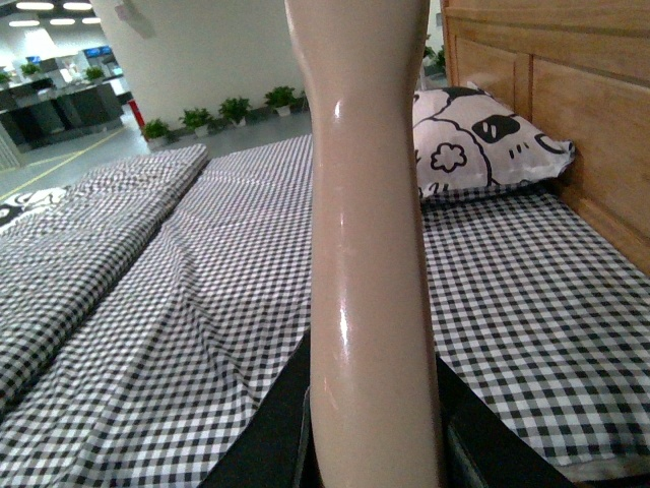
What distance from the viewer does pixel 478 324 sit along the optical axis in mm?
600

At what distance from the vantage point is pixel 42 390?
2.316 feet

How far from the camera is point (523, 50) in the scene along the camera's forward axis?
91.6 cm

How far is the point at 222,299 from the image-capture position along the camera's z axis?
2.677 feet

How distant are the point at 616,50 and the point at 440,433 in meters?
0.751

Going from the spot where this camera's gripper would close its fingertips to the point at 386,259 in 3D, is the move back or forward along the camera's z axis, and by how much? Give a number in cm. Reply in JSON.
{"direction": "back", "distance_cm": 2.1}

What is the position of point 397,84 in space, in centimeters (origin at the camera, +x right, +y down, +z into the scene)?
(1.7, -3.8, 9.2)

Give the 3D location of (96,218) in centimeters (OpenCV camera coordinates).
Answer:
(-70.2, -9.5, 123.6)

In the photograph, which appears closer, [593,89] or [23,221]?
[593,89]

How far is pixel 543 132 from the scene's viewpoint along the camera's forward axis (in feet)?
2.788

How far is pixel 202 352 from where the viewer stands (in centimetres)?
69.8

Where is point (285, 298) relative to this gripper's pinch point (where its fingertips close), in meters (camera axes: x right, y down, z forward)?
(-0.082, 0.072, 0.671)

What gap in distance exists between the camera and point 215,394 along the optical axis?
611 mm

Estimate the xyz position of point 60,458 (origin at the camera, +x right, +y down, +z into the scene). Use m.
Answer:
(-0.377, 0.298, 0.571)

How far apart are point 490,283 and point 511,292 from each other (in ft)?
0.125

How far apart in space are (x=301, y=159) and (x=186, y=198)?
42.5 centimetres

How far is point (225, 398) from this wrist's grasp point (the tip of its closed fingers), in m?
0.562

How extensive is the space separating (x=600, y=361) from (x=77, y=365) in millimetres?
845

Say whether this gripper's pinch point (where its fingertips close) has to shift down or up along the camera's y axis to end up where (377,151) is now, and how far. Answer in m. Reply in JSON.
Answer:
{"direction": "up", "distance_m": 0.043}

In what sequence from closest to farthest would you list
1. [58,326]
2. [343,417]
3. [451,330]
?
[343,417] < [451,330] < [58,326]

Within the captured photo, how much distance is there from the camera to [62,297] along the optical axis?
0.861 m

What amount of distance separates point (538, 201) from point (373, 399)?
889 millimetres

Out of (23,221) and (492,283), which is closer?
(492,283)

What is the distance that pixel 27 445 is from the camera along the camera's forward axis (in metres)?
0.605

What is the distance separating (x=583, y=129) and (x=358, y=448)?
0.840 metres

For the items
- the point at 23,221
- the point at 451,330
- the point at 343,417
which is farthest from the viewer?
the point at 23,221

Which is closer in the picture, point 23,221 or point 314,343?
point 314,343
